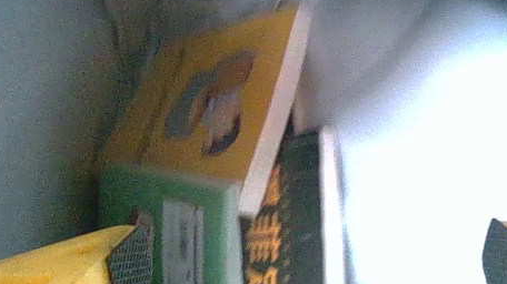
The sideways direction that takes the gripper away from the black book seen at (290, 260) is right.
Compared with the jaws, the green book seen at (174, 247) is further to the left in the image.
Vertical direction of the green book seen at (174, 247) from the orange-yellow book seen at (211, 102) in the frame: down
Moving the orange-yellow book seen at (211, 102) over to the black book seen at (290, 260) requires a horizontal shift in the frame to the right.
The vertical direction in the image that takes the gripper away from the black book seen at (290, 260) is up.
